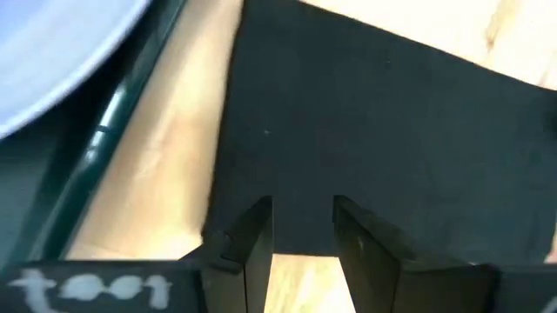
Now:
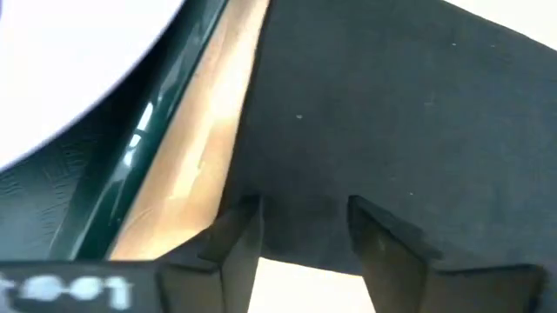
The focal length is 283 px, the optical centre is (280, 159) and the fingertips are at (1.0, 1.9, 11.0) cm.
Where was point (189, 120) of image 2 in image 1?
[151, 112]
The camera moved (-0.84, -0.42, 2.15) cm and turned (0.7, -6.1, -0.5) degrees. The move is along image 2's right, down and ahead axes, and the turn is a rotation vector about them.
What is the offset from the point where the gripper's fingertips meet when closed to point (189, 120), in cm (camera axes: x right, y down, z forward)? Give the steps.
Same point in image 1: (151, 112)
Lens distortion: small
Without the rotation = (151, 112) rotated by (-0.7, 6.1, 0.5) degrees = (186, 116)
Disparity in y = 116 - 120 = -4 px, too small to triangulate
Depth by eye ≈ 9.4 cm
Right of the camera = (x - centre x) · depth / focal length = (189 - 280) · 9.4 / 283 = -3.0 cm
Down from the camera = (y - centre y) · depth / focal length = (120 - 159) · 9.4 / 283 = -1.3 cm
From the fingertips = (right, down, depth) - fingertips = (-3.0, -1.3, 9.4) - (1.0, 1.9, 11.0) = (-4.0, -3.2, -1.6) cm
Between the fingers? no
